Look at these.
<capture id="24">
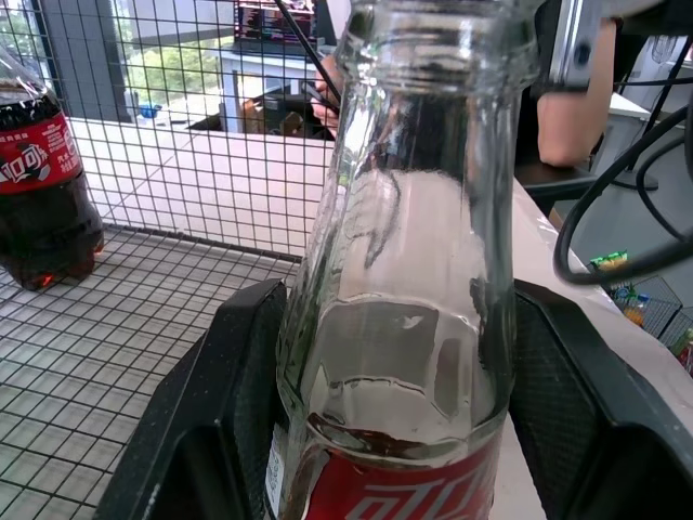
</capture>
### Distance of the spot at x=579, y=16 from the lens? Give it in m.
0.113

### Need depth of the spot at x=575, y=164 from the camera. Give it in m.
0.630

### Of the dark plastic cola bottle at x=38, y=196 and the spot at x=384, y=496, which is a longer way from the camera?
dark plastic cola bottle at x=38, y=196

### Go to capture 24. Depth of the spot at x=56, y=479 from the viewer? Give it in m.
0.169

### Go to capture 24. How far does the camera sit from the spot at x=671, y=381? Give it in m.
0.241

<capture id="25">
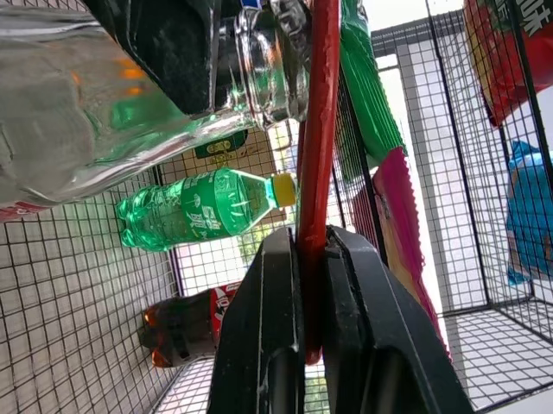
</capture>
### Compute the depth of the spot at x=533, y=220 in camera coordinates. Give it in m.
0.313

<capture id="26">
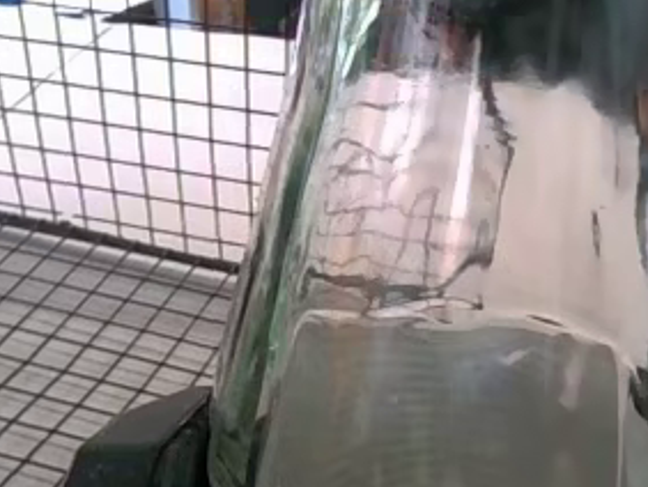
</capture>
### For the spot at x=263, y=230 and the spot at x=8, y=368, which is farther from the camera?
spot at x=8, y=368

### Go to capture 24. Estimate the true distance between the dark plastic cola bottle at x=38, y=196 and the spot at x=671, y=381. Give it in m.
0.369

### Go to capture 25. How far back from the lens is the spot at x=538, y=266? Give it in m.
0.320

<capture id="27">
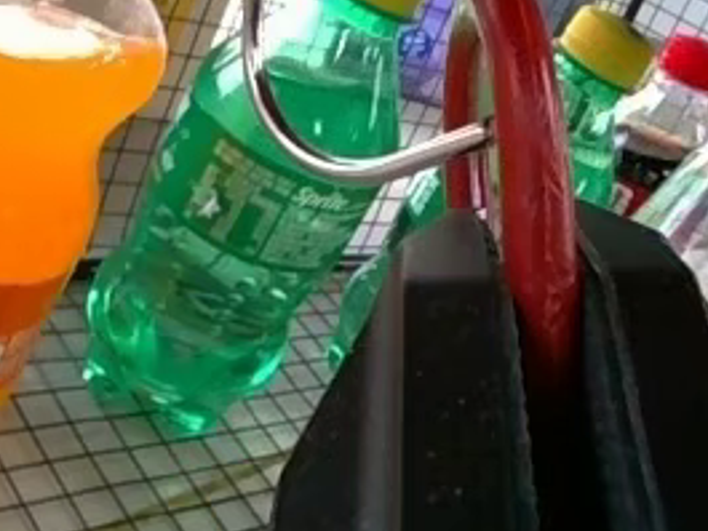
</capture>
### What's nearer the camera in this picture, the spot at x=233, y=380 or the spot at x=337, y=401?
spot at x=337, y=401

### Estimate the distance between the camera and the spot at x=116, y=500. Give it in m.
0.318

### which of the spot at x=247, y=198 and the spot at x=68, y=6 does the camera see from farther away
spot at x=247, y=198

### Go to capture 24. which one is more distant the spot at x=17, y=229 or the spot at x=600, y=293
spot at x=600, y=293

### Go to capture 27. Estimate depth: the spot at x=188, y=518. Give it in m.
0.322

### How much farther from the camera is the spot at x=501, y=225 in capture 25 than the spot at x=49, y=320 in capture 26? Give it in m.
0.089

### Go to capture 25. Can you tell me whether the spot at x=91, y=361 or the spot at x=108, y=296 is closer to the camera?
spot at x=91, y=361

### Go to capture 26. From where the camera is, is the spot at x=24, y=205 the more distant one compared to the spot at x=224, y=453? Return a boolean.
true

